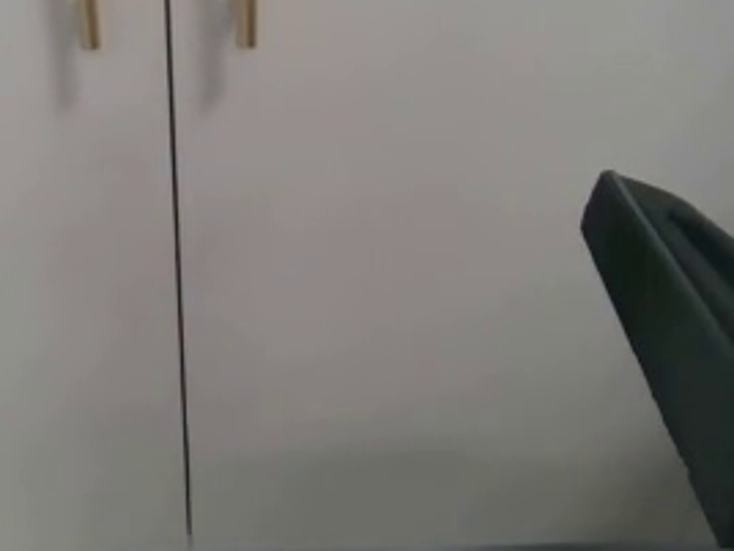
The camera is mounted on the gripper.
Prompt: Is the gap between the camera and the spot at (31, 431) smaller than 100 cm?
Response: Yes

